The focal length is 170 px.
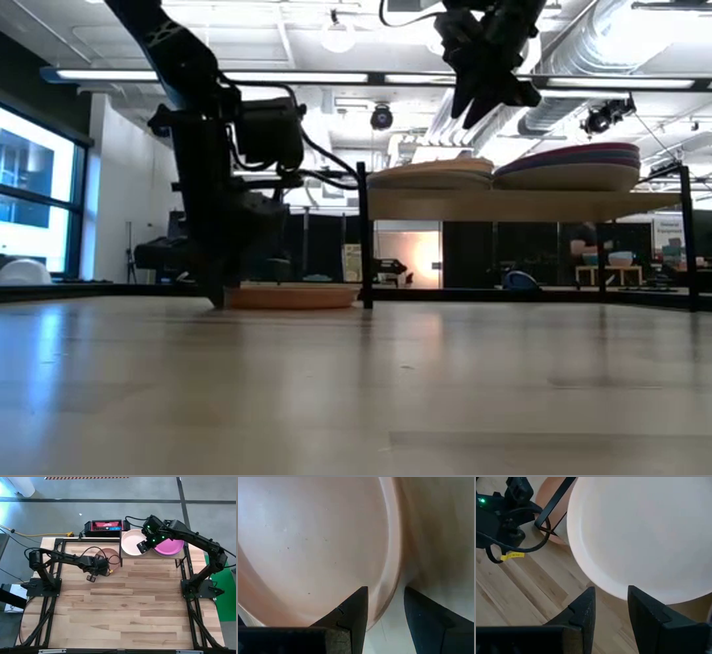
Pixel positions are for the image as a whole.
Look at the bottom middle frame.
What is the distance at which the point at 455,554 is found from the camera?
0.08 meters

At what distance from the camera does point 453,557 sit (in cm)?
8.3

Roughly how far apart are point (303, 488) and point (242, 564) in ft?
0.36

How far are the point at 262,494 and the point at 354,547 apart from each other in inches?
3.12

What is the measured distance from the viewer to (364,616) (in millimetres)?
82

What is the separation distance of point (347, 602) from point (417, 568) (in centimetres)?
4.4

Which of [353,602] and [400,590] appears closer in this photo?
[353,602]

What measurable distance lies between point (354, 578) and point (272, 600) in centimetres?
9.9

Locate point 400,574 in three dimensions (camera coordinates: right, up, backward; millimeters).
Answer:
(27, -6, -101)

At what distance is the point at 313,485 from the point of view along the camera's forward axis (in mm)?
105

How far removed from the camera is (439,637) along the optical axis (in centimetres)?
6.1

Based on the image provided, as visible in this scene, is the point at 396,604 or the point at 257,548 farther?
the point at 257,548

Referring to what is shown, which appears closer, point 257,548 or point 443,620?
point 443,620

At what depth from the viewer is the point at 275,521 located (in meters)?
0.13

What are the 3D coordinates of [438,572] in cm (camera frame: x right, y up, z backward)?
(4.6, -0.4, -8.9)

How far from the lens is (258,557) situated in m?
0.16

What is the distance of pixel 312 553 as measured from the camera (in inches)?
4.99
